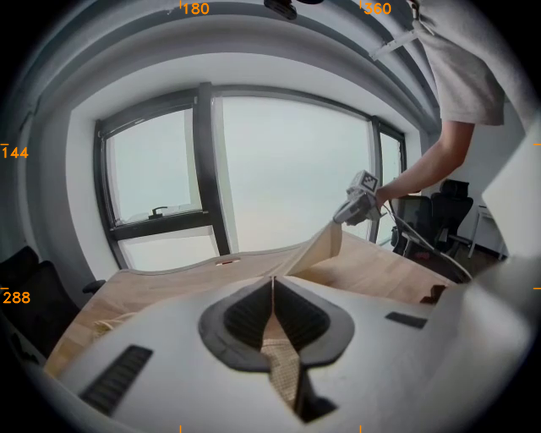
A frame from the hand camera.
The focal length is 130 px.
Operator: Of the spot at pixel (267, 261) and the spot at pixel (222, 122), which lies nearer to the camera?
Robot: the spot at pixel (267, 261)
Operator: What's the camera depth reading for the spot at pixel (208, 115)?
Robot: approx. 60.3cm
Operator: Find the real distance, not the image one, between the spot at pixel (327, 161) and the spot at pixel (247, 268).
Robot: approx. 102.5cm
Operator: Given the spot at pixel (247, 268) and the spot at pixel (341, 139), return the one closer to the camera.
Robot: the spot at pixel (247, 268)
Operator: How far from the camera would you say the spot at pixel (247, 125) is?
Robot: approx. 76.8cm
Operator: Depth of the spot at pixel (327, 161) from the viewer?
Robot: approx. 99.4cm
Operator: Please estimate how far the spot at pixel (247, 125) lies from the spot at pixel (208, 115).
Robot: approx. 27.0cm
